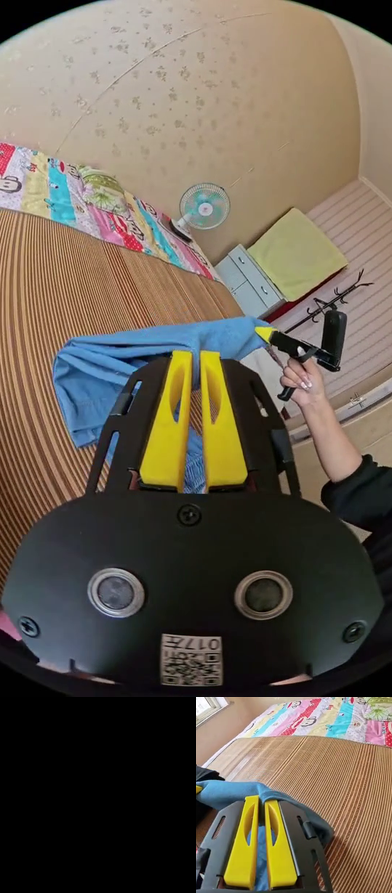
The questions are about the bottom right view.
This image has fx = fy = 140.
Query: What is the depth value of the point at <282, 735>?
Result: 102 cm.
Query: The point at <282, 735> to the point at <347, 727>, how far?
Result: 49 cm.
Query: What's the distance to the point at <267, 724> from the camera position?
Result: 130 cm.
